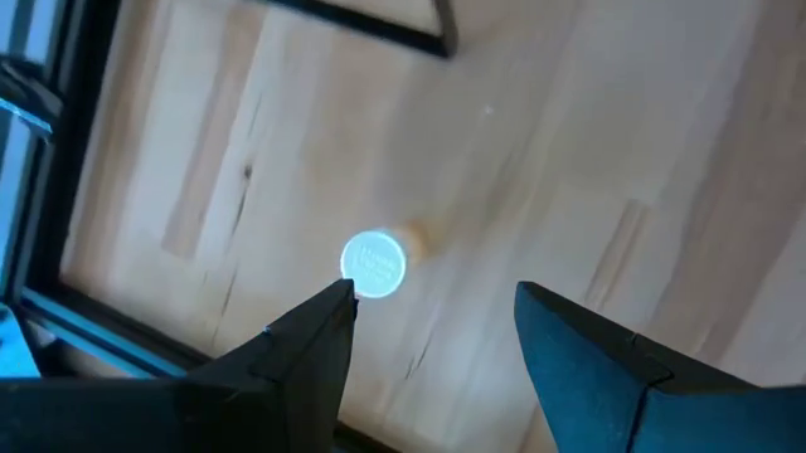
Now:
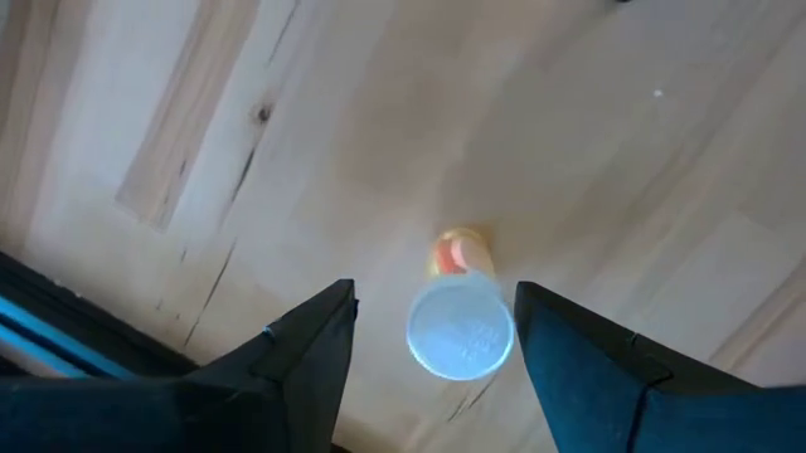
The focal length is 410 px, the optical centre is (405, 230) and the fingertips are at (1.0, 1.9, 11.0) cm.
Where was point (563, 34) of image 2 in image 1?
[421, 85]
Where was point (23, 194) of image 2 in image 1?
[104, 253]
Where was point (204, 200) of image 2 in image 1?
[216, 236]
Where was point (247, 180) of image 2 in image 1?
[242, 217]
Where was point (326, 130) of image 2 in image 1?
[289, 174]
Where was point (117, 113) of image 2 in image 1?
[160, 187]
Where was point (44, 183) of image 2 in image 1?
[117, 243]
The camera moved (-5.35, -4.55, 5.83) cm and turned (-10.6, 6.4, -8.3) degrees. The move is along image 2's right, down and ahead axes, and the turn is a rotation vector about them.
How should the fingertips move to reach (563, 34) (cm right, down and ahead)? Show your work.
In image 1: (421, 85)
Lens distortion: small
Corrected for the turn = (421, 85) rotated by (10.6, -6.4, 8.3) degrees = (403, -6)
Disparity in x = 403 − 563 = -160 px
Pixels from centre = 403 − 405 = -2 px
Depth = (focal length × move right − pixels from centre × move ahead) ÷ disparity = (410 × (-5.35) − (-2) × 5.83) ÷ (-160) = (-2193.5 − (-11.66)) ÷ (-160) = -2181.84 ÷ (-160) = 13.6 cm
Right of the camera = (x − centre x) × depth ÷ focal length = (563 − 405) × 13.6 ÷ 410 = 5.2 cm
Down from the camera = (y − centre y) × depth ÷ focal length = (34 − 230) × 13.6 ÷ 410 = -6.5 cm
Offset = (right, down, depth) − fingertips = (5.2, -6.5, 13.6) − (1.0, 1.9, 11.0) = (4.2, -8.4, 2.6) cm
Between the fingers? no
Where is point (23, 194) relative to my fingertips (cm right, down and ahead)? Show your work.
In image 1: (104, 253)
Lens distortion: small
Corrected for the turn = (104, 253) rotated by (10.6, -6.4, 8.3) degrees = (26, 123)
Disparity in y = 123 − 194 = -71 px
Pixels from centre = 123 − 230 = -107 px
Depth = (focal length × move down − pixels from centre × move ahead) ÷ disparity = (410 × (-4.55) − (-107) × 5.83) ÷ (-71) = (-1865.5 − (-623.81)) ÷ (-71) = -1241.69 ÷ (-71) = 17.5 cm
Right of the camera ≈ -16.6 cm
Down from the camera ≈ -1.6 cm
Offset = (right, down, depth) − fingertips = (-16.6, -1.6, 17.5) − (1.0, 1.9, 11.0) = (-17.6, -3.5, 6.5) cm
Between the fingers? no
